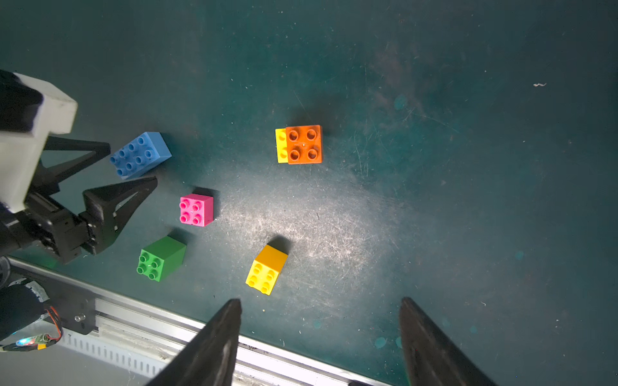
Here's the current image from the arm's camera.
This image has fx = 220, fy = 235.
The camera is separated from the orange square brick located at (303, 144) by 19.7 centimetres.
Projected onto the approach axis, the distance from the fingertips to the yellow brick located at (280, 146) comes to 15.1 centimetres.
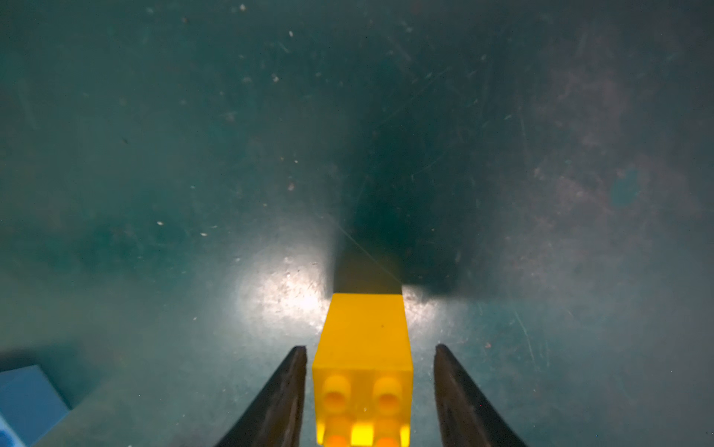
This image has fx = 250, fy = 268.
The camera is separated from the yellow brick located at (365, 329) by 9.1 centimetres.
